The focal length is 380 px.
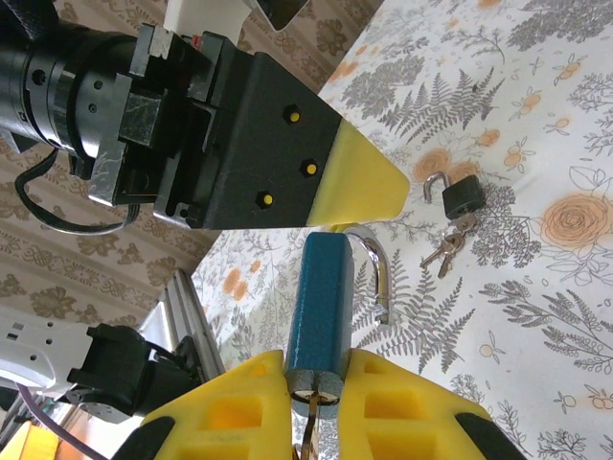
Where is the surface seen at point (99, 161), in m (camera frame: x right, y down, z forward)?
(-0.067, -0.022, 0.118)

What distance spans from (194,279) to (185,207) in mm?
558

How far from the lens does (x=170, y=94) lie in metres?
0.117

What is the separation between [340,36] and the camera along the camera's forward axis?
0.737 meters

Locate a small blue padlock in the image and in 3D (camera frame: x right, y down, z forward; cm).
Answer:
(326, 287), at (0.4, 1.3, 8.4)

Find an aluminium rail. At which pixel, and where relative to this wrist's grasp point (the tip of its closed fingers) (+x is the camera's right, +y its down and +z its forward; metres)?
(187,297), offset (-0.213, 0.082, 0.556)

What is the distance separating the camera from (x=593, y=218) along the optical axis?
0.777 ft

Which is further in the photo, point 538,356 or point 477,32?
point 477,32

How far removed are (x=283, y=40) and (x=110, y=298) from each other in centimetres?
58.6

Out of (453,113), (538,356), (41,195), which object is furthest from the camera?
(41,195)

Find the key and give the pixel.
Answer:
(312,426)

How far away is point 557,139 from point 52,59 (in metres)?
0.321

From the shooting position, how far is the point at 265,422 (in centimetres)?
6.2

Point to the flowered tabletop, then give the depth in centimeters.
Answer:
(536,287), 24.1 centimeters

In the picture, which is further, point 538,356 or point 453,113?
point 453,113

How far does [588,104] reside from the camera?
277 mm

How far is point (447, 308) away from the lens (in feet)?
0.919

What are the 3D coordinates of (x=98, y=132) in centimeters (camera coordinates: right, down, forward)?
(-8.0, -3.7, 14.1)

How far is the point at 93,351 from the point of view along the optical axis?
38.7 cm

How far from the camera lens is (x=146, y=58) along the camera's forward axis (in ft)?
0.384

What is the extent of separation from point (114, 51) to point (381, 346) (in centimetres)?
26.8

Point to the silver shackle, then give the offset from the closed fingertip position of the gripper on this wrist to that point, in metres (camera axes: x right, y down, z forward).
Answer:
[378, 273], offset (0.024, -0.020, 0.044)
